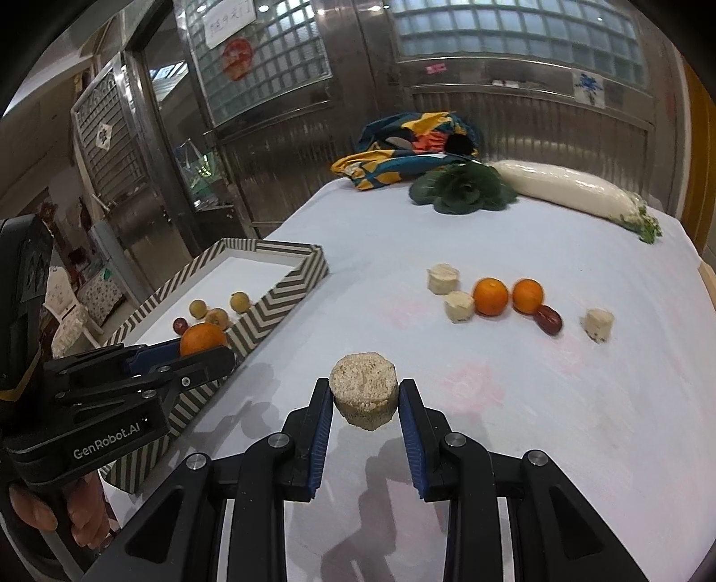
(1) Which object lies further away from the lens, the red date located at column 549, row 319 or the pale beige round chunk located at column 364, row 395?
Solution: The red date.
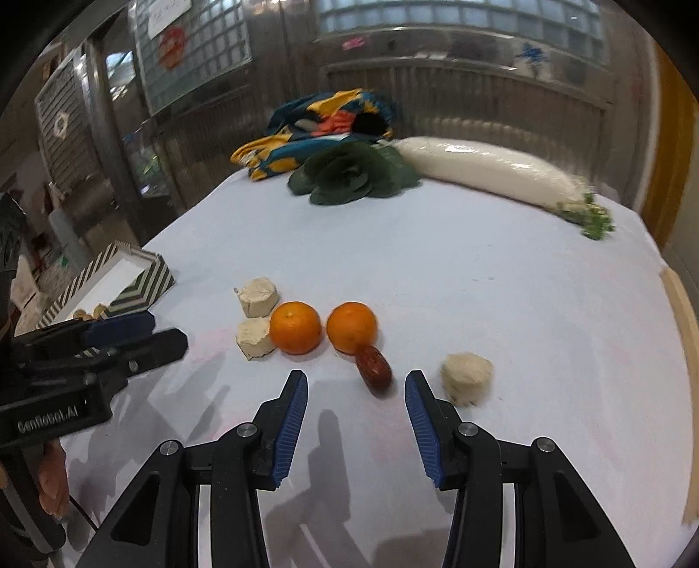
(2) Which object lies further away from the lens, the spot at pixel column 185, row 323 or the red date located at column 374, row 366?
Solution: The spot at pixel column 185, row 323.
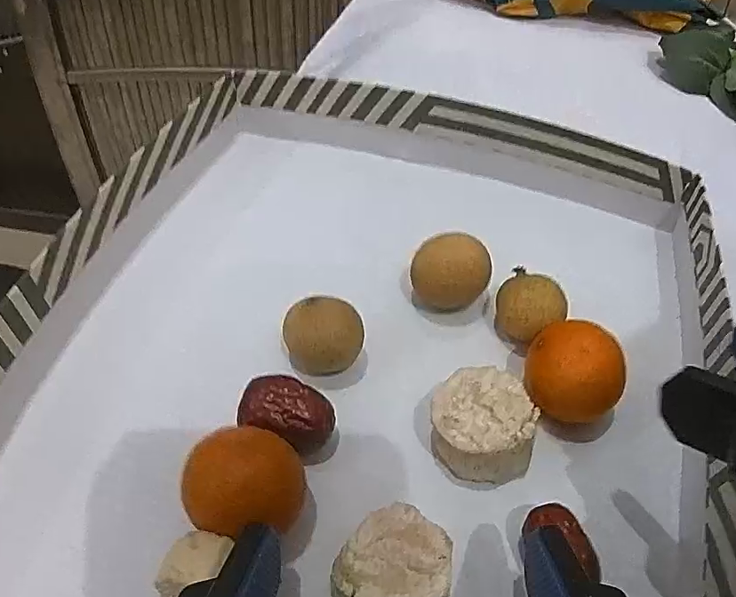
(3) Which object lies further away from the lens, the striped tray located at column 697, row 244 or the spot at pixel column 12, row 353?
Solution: The striped tray located at column 697, row 244.
